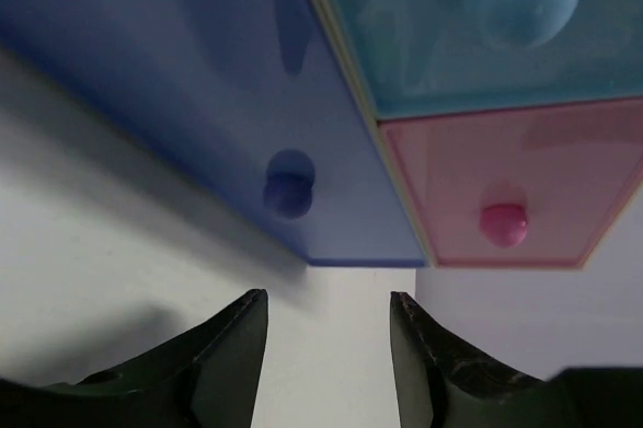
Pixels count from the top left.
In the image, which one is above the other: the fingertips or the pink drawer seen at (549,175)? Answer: the pink drawer seen at (549,175)
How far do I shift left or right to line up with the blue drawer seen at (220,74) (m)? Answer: left by 0.025 m
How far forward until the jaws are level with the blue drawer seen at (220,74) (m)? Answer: 0.021 m
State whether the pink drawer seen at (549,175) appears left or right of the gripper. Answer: right
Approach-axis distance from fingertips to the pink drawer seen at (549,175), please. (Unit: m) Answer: 0.023 m
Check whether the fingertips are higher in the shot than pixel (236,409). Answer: yes
